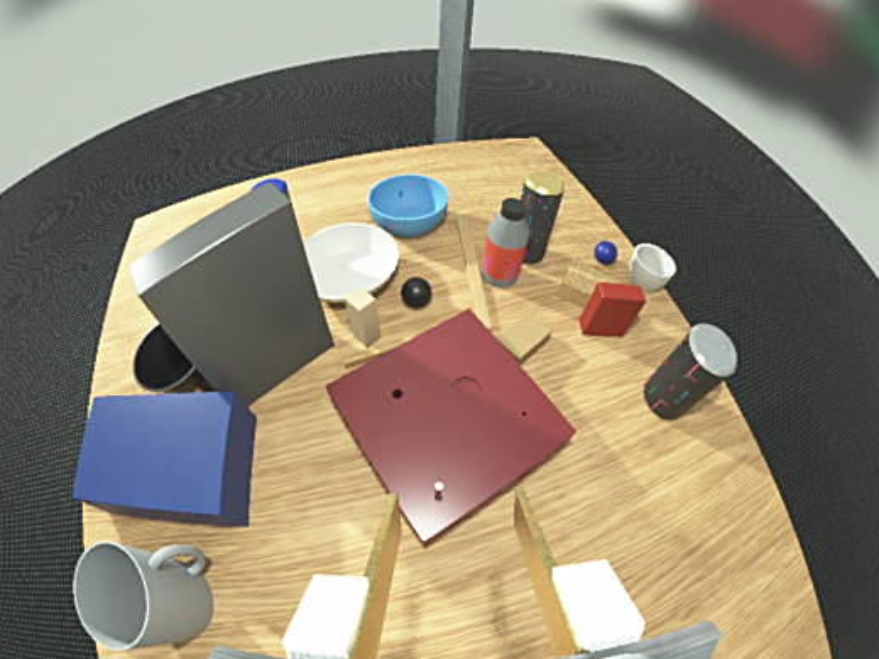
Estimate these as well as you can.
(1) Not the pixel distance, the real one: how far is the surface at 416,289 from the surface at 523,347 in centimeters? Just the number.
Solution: 14.5
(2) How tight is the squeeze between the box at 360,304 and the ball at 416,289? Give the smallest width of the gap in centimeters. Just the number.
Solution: 5.0
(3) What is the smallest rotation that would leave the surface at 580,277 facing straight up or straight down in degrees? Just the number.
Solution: 1
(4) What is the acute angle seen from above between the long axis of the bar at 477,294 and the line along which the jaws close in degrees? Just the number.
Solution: 86
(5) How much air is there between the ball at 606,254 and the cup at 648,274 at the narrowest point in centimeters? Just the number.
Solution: 2.2
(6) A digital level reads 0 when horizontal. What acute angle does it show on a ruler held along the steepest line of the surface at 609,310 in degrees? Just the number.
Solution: 90
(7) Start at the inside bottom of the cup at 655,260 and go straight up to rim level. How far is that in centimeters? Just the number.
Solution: 4.2
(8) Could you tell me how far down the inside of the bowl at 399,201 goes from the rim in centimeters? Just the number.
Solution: 4.9
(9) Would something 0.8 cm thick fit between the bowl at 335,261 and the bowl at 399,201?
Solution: Yes
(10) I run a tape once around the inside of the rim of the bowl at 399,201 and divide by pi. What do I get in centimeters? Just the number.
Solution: 11.3
